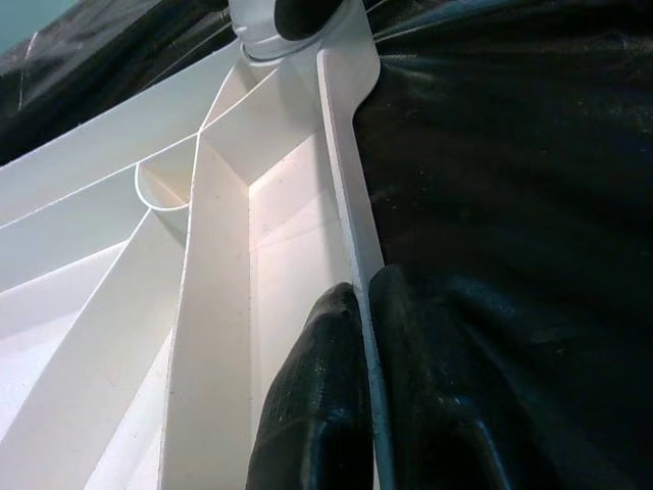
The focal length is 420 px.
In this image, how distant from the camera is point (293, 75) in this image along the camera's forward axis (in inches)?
6.68

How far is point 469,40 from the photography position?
18.3cm

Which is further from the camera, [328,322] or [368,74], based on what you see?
[368,74]

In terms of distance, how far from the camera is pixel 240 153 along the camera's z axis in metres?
0.184

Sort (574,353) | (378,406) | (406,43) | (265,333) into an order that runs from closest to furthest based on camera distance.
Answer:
(378,406)
(574,353)
(265,333)
(406,43)

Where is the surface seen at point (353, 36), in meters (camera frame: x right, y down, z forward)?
(0.009, -0.084, 0.167)

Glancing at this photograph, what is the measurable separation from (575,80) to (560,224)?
2.49 inches

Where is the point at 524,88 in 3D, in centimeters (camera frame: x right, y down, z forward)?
(7.3, -5.9, 15.6)

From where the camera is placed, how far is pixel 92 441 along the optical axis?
0.139 metres

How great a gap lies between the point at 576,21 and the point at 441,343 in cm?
16.2

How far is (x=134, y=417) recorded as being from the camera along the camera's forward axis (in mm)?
145

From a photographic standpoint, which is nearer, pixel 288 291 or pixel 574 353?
pixel 574 353

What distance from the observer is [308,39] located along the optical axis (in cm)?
16.1

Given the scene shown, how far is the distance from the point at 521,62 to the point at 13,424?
0.221 metres

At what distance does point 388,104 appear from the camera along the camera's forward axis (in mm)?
180

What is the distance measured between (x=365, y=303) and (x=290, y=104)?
123 mm

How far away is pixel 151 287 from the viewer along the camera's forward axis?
0.541ft

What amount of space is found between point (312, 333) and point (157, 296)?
0.374 feet

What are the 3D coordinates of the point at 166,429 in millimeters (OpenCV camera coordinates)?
(-36, 41, 90)

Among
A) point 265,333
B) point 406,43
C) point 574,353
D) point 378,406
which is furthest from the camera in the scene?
point 406,43

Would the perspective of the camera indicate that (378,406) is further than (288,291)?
No

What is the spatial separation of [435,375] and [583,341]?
64 mm

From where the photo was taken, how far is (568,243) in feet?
0.383
